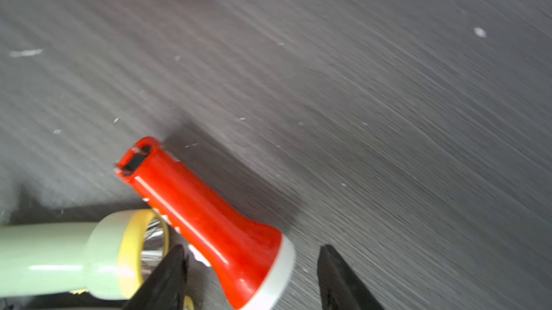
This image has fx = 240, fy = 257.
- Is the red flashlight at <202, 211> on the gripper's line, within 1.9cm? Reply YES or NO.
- NO.
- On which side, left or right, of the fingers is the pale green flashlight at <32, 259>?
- Left.
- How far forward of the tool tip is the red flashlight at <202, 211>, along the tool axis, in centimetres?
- 3.3cm.
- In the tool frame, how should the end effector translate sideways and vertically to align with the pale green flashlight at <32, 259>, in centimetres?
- 13.0cm to the left, 4.0cm down.
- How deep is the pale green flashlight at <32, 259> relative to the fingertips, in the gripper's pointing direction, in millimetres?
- 25mm.
